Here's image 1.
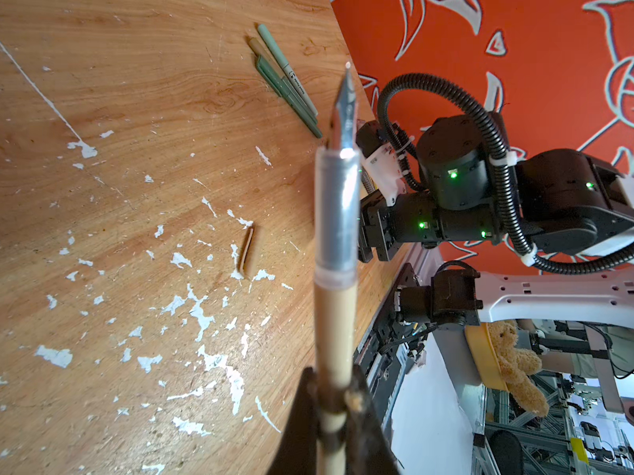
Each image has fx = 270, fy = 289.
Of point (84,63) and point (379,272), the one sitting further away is point (379,272).
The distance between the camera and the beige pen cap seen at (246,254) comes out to thirty centimetres.
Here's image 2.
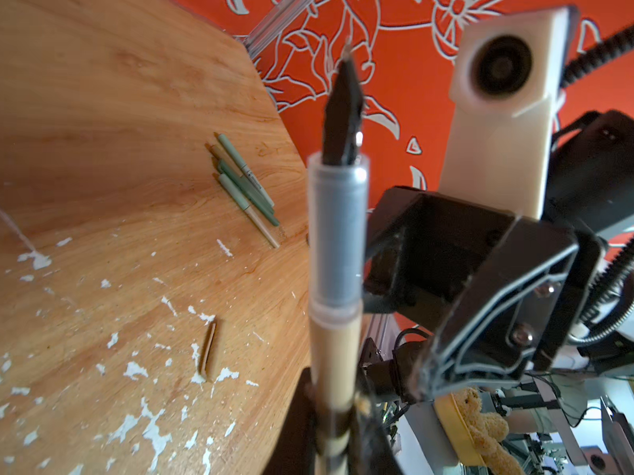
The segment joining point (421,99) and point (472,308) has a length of sixty-seven centimetres.
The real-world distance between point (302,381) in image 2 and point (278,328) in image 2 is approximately thirty-two centimetres.
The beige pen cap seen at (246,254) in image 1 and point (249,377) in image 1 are twelve centimetres apart.
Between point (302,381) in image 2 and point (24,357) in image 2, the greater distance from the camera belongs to point (24,357) in image 2.
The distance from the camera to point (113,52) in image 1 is twenty-four centimetres.
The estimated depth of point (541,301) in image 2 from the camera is ten centimetres.
